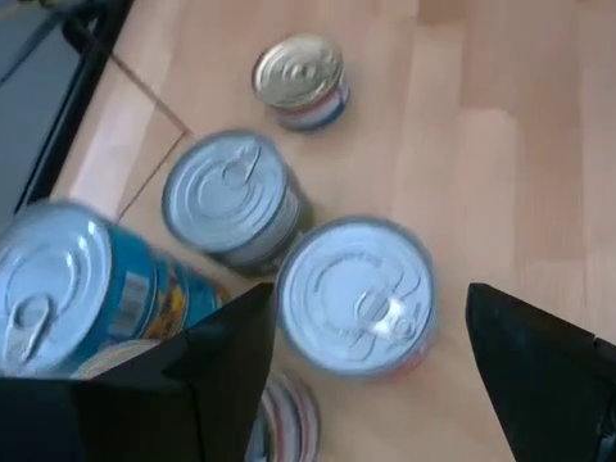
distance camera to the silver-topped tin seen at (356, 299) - 19.6 cm
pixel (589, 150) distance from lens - 30.9 cm
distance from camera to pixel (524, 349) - 7.6 cm
